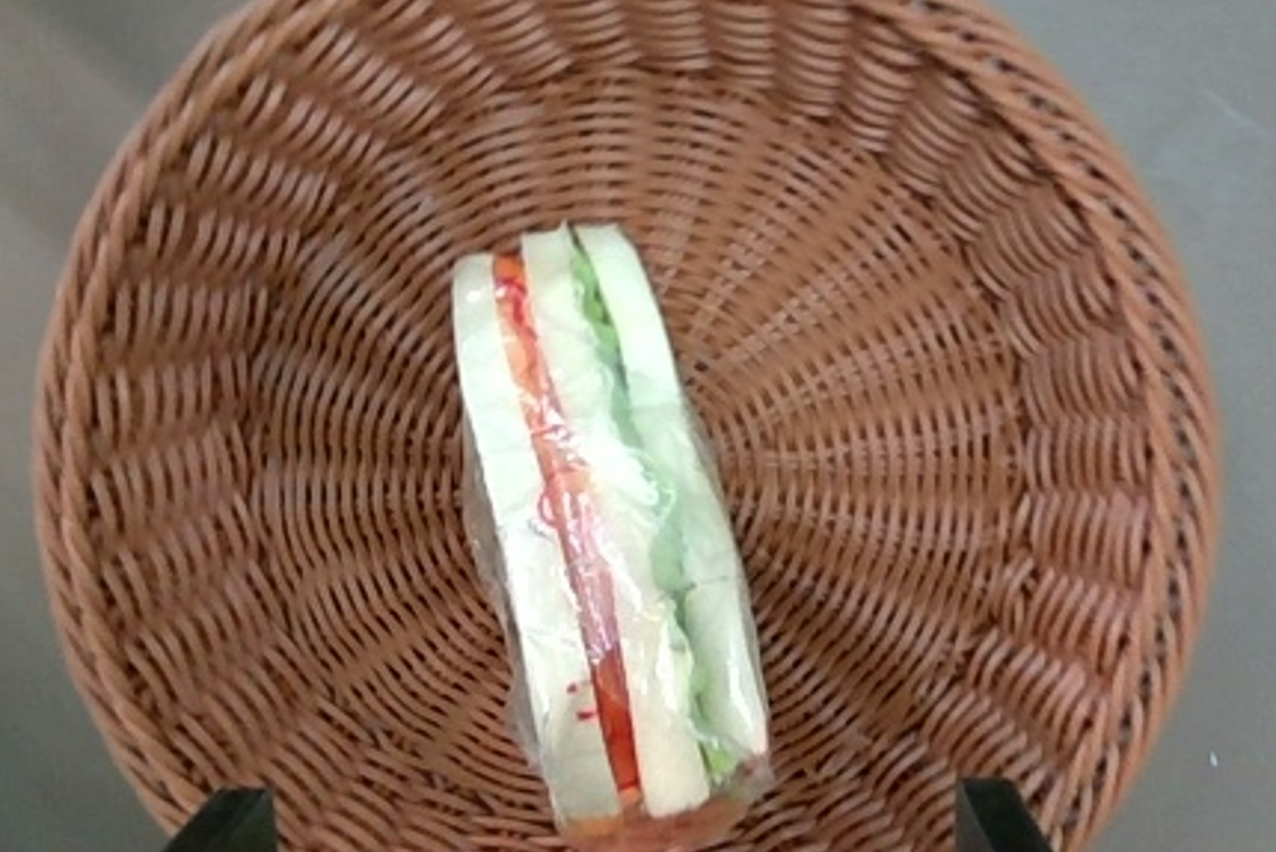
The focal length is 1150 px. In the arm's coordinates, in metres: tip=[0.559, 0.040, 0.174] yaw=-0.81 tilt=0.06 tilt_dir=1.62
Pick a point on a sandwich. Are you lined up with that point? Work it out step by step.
Sandwich: pixel (603, 535)
Going straight down, the gripper lands at: (649, 596)
Offset right in the image ≈ -0.010 m
Offset up in the image ≈ 0.010 m
Image right, in the arm's axes = (cos(yaw), sin(yaw)) = (cos(-0.81), sin(-0.81)) = (0.689, -0.724)
Image up, in the arm's axes = (-sin(yaw), cos(yaw)) = (0.724, 0.689)
Move = offset right * image right + offset up * image up = -0.010 * (0.689, -0.724) + 0.010 * (0.724, 0.689) = (0.000, 0.014) m
Target = tip + move = (0.559, 0.040) + (0.000, 0.014) = (0.559, 0.054) m
Distance to move = sqrt(0.000^2 + 0.014^2) = 0.014 m
Lined up (within 0.02 m)? 0.014 < 0.02, so yes
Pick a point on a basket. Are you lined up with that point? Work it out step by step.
Basket: pixel (983, 363)
Going straight down, the gripper lands at: (649, 596)
Offset right in the image ≈ 0.085 m
Offset up in the image ≈ 0.036 m
Image right, in the arm's axes = (cos(yaw), sin(yaw)) = (cos(-0.81), sin(-0.81)) = (0.689, -0.724)
Image up, in the arm's axes = (-sin(yaw), cos(yaw)) = (0.724, 0.689)
Move = offset right * image right + offset up * image up = 0.085 * (0.689, -0.724) + 0.036 * (0.724, 0.689) = (0.085, -0.037) m
Target = tip + move = (0.559, 0.040) + (0.085, -0.037) = (0.644, 0.003) m
Distance to move = sqrt(0.085^2 + (-0.037)^2) = 0.093 m
Lined up (within 0.02 m)? 0.093 >= 0.02, so no
